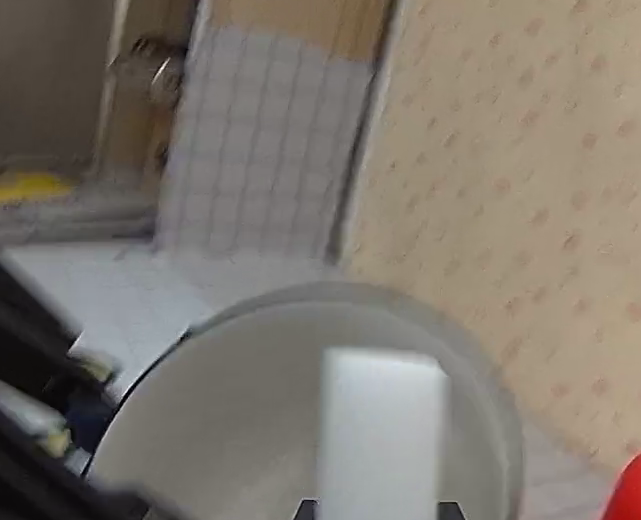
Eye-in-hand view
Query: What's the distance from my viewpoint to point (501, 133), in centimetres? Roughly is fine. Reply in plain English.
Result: Along the camera's viewing axis, point (501, 133) is 41 cm out.
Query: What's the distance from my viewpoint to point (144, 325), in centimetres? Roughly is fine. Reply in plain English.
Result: Along the camera's viewing axis, point (144, 325) is 38 cm out.
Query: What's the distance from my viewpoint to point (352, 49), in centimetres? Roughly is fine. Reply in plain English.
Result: Along the camera's viewing axis, point (352, 49) is 51 cm out.
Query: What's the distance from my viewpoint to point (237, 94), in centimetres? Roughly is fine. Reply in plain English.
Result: Along the camera's viewing axis, point (237, 94) is 49 cm out.
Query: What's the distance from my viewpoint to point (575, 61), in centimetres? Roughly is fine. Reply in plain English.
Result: Along the camera's viewing axis, point (575, 61) is 36 cm out.
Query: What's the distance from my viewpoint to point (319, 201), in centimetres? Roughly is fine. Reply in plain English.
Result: Along the camera's viewing axis, point (319, 201) is 54 cm out.
